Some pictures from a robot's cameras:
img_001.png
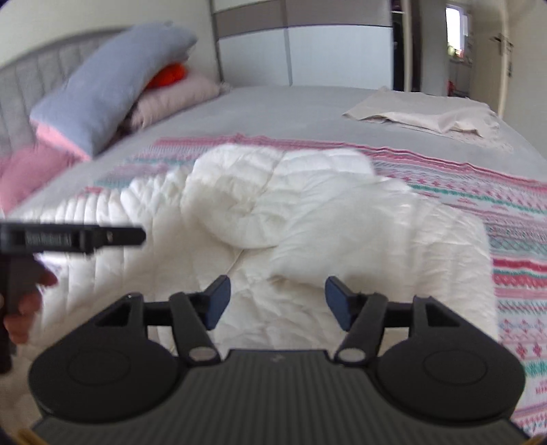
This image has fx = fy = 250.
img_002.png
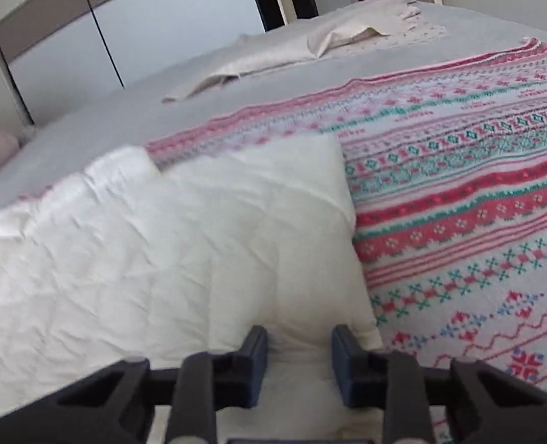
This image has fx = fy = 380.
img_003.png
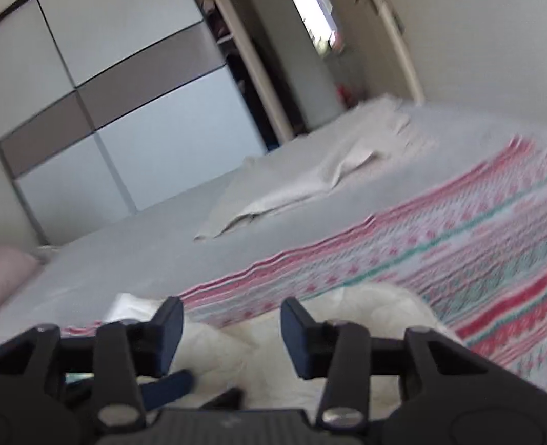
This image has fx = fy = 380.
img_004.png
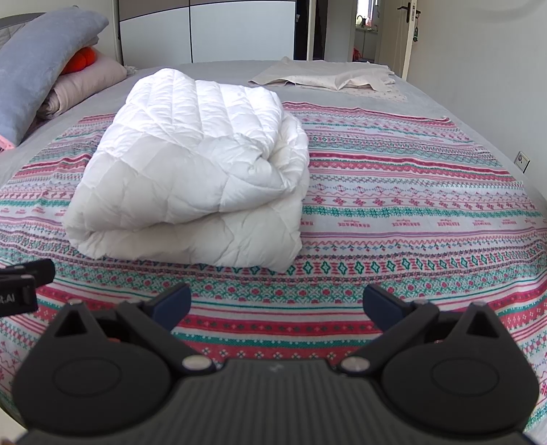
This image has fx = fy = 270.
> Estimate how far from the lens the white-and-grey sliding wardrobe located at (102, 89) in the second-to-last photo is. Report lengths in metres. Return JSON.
{"estimate_m": 1.956}
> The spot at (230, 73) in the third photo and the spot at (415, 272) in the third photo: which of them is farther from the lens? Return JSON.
{"estimate": "spot at (230, 73) in the third photo"}
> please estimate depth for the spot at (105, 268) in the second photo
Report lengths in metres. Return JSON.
{"estimate_m": 0.193}
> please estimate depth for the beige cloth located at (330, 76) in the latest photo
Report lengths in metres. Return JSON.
{"estimate_m": 0.823}
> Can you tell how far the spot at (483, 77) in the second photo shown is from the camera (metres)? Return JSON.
{"estimate_m": 0.370}
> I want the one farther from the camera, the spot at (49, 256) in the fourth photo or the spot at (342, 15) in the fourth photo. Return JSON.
{"estimate": "spot at (342, 15) in the fourth photo"}
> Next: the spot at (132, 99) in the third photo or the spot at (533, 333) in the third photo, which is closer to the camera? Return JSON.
{"estimate": "spot at (533, 333) in the third photo"}
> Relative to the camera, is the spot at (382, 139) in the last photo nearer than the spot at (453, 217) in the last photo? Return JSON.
{"estimate": false}
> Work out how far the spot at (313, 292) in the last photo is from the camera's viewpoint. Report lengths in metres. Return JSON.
{"estimate_m": 0.240}
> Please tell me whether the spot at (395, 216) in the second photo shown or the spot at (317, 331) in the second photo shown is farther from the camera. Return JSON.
{"estimate": "spot at (395, 216) in the second photo shown"}
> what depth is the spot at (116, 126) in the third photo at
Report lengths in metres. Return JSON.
{"estimate_m": 2.032}
